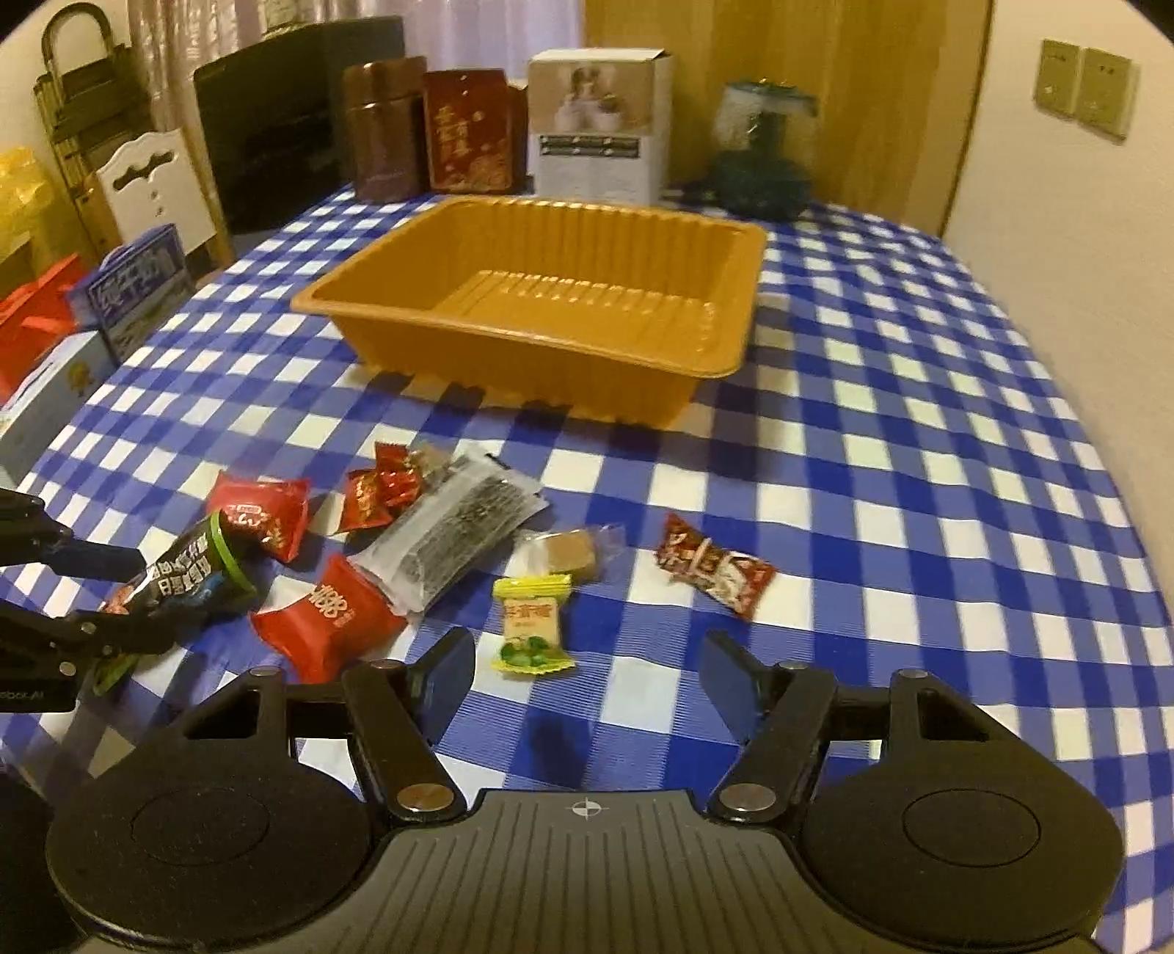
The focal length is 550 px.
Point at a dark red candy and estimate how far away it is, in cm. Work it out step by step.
Location: (717, 564)
Endpoints: (660, 541), (763, 595)
Apparent span = √((763 - 660)² + (595 - 541)²) = 116 px
True span ≈ 5.1 cm
Distance = focal length × true span / apparent span = 550 × 5.1 / 116 = 24.2 cm
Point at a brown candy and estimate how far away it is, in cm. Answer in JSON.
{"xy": [566, 550], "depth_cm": 23.6}
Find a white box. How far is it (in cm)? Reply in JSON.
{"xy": [597, 138], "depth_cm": 48.1}
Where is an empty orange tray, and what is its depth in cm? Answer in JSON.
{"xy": [551, 374], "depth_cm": 29.0}
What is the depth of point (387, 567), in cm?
21.8
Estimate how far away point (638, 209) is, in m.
0.380
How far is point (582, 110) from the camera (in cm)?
45.9
